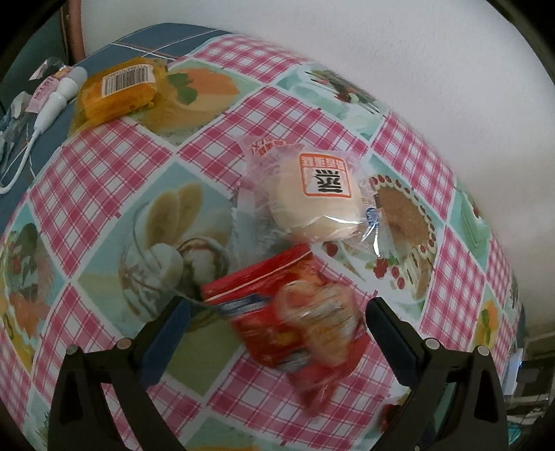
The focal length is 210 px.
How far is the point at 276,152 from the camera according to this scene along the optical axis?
11.0 centimetres

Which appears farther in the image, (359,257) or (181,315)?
(359,257)

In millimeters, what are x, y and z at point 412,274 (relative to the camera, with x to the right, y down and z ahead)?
(116, 31, 153)

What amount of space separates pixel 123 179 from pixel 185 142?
0.056 m

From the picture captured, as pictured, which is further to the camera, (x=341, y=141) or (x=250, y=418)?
(x=341, y=141)

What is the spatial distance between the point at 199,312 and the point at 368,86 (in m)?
0.333

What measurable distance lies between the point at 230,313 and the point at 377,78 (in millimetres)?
324

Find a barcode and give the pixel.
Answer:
(128,79)

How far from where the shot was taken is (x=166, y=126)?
0.471 feet

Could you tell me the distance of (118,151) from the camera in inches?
5.02

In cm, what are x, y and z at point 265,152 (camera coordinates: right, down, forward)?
(-0.6, -4.8, 11.2)

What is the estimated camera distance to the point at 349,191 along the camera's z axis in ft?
0.350

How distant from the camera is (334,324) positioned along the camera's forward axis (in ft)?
0.303

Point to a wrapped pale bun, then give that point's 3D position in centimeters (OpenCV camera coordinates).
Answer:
(312, 198), at (1.8, -1.9, 10.1)

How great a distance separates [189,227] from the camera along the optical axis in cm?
12.5

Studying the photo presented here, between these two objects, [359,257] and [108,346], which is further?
[359,257]

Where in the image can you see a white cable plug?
(57,101)

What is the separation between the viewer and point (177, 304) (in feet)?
0.293

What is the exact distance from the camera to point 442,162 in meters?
0.199

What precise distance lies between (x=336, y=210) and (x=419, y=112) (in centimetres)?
25.7

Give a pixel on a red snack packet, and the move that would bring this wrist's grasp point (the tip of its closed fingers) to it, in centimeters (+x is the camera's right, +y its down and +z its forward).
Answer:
[295, 323], offset (0.9, 0.4, -3.9)
